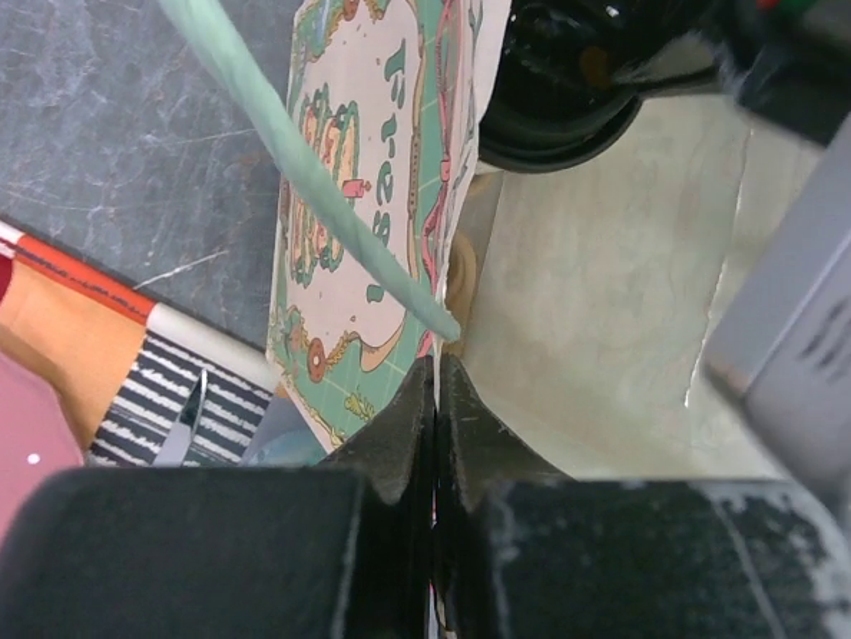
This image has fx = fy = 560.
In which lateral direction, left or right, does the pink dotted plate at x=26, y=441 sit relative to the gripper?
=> Left.
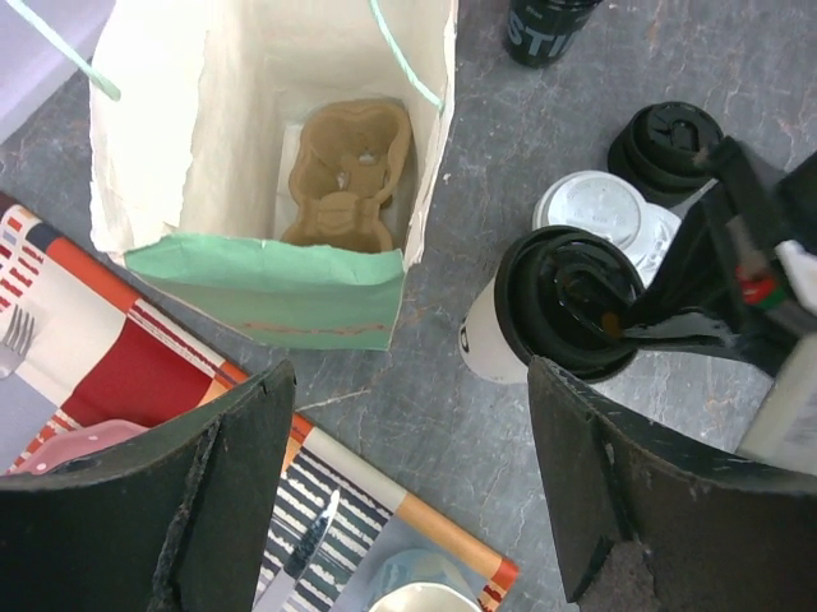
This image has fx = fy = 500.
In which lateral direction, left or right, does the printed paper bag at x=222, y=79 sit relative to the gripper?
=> Left.
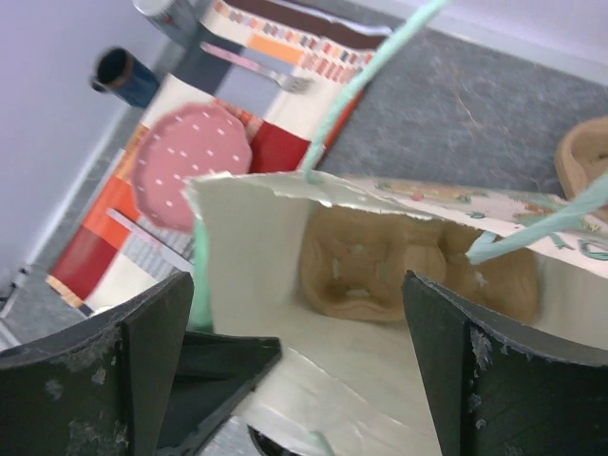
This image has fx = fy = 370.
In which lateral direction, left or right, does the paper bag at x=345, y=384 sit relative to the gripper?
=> Right.
